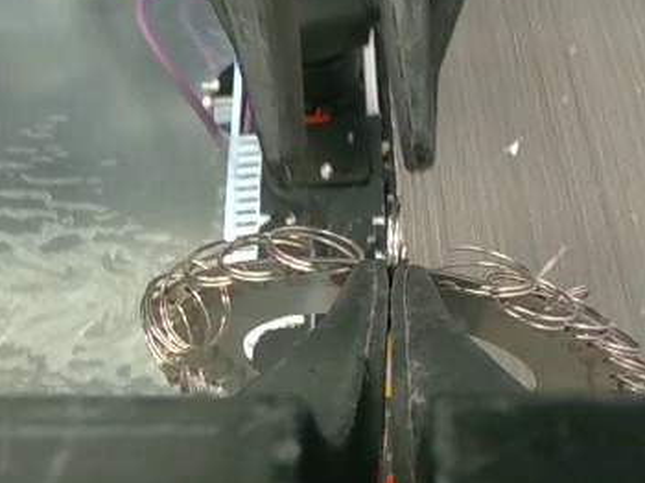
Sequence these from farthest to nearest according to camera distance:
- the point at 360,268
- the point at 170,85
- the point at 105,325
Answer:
the point at 170,85 → the point at 105,325 → the point at 360,268

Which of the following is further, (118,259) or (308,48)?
(118,259)

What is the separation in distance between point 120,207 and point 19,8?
0.266 metres

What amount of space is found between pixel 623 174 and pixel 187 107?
14.74 inches

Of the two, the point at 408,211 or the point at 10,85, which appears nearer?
the point at 408,211

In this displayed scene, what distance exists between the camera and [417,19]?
0.440ft

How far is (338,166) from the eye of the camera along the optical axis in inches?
23.18

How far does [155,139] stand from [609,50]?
1.334 ft

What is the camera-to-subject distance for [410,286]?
12.5 cm

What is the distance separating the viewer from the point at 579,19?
25.06 inches

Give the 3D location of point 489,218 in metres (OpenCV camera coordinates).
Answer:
(0.131, -0.018, 0.560)

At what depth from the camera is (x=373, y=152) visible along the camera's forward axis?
595 mm

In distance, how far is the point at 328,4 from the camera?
0.496 meters

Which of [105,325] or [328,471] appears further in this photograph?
[105,325]

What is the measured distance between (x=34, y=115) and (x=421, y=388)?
64.5 cm

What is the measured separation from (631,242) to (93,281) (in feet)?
1.356

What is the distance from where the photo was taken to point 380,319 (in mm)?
108

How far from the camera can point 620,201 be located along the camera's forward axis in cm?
55.1

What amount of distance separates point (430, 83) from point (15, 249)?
53.0cm

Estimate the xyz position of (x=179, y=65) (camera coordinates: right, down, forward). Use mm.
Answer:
(-129, -160, 664)

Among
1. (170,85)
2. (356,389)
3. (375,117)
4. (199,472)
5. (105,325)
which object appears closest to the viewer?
(199,472)

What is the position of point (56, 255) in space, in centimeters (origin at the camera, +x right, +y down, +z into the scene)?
(-20.6, 1.0, 59.1)

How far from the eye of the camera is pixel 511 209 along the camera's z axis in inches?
22.07
